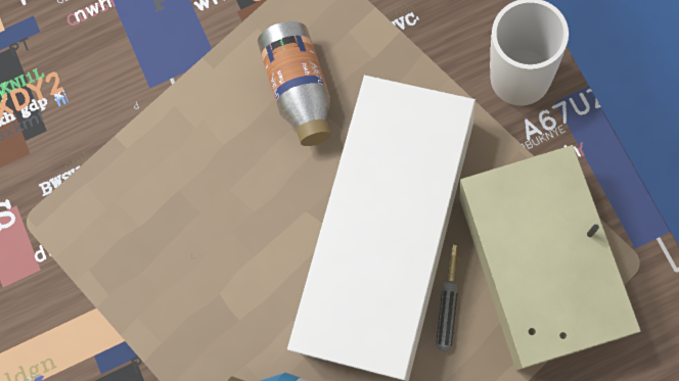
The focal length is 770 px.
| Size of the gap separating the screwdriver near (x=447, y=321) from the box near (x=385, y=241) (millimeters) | 8 |
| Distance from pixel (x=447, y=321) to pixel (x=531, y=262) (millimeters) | 100 |
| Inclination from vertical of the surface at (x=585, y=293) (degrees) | 90 |
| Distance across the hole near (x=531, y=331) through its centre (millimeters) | 6 |
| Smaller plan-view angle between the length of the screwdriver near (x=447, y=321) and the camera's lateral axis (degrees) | 82 |
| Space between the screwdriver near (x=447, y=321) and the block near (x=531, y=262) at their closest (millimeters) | 15 |
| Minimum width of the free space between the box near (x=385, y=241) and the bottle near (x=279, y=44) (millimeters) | 23 |
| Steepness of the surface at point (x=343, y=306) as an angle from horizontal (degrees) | 0 |
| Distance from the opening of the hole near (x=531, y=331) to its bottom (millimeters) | 12 |
